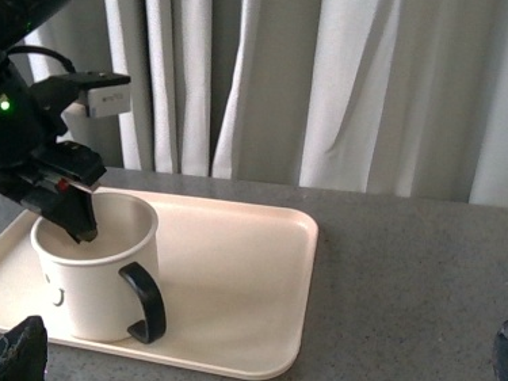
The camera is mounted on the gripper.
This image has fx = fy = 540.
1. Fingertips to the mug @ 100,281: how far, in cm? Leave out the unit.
30.8
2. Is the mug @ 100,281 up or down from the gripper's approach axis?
down
